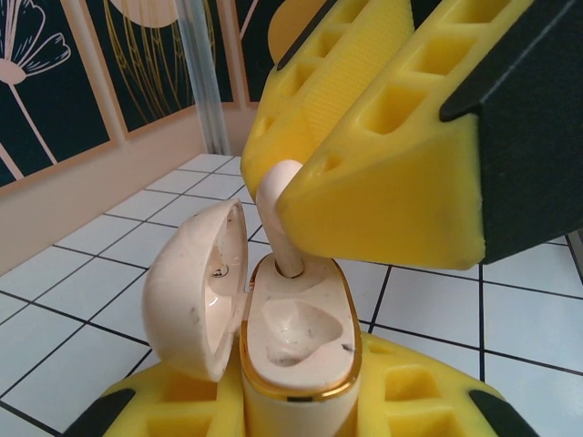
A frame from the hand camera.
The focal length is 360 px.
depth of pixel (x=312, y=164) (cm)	7
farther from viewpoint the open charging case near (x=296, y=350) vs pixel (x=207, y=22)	pixel (x=207, y=22)
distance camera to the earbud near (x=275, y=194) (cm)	8
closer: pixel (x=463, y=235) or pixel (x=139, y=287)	pixel (x=463, y=235)
